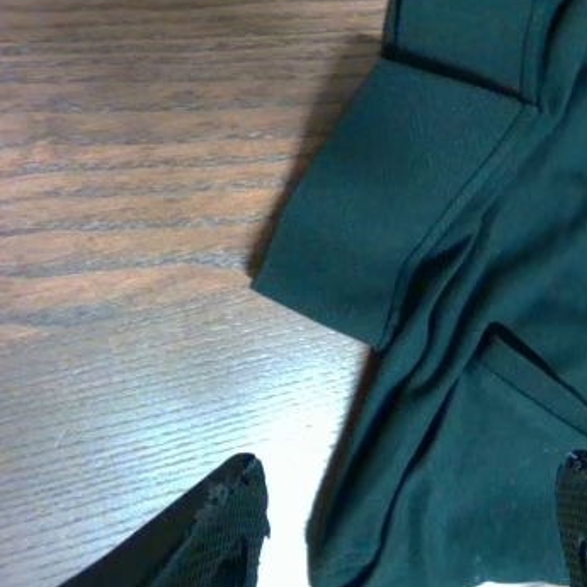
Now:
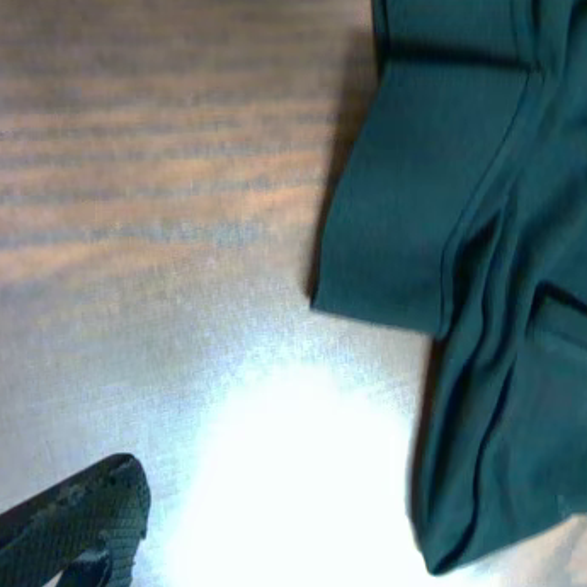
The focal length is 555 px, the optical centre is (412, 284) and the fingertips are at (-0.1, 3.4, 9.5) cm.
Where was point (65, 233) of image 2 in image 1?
[137, 259]
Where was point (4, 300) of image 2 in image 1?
[78, 319]
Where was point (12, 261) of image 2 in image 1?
[87, 283]
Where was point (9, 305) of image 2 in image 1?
[82, 324]
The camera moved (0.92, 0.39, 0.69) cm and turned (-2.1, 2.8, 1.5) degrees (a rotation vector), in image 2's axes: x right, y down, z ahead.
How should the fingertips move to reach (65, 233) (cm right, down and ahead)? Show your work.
Same point in image 1: (137, 259)
Lens distortion: small
Without the rotation = (137, 259) rotated by (2.1, -2.8, -1.5) degrees = (101, 245)
Parallax in x = 101 − 65 = 36 px
Pixels from centre = 101 − 412 = -311 px
Depth = (focal length × move right − pixels from centre × move ahead) / parallax = (555 × 0.92 − (-311) × 0.69) / 36 = (510.6 − (-214.59)) / 36 = 725.19 / 36 = 20.1 cm
Right of the camera ≈ -12.7 cm
Down from the camera ≈ -1.9 cm
Offset = (right, down, depth) − fingertips = (-12.7, -1.9, 20.1) − (-0.1, 3.4, 9.5) = (-12.6, -5.3, 10.6) cm
Between the fingers? no
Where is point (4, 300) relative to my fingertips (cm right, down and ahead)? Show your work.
Same point in image 1: (78, 319)
Lens distortion: small
Without the rotation = (78, 319) rotated by (2.1, -2.8, -1.5) degrees = (41, 309)
Parallax in x = 41 − 4 = 37 px
Pixels from centre = 41 − 412 = -371 px
Depth = (focal length × move right − pixels from centre × move ahead) / parallax = (555 × 0.92 − (-371) × 0.69) / 37 = (510.6 − (-255.99)) / 37 = 766.59 / 37 = 20.7 cm
Right of the camera ≈ -15.5 cm
Down from the camera ≈ 0.6 cm
Offset = (right, down, depth) − fingertips = (-15.5, 0.6, 20.7) − (-0.1, 3.4, 9.5) = (-15.4, -2.8, 11.2) cm
Between the fingers? no
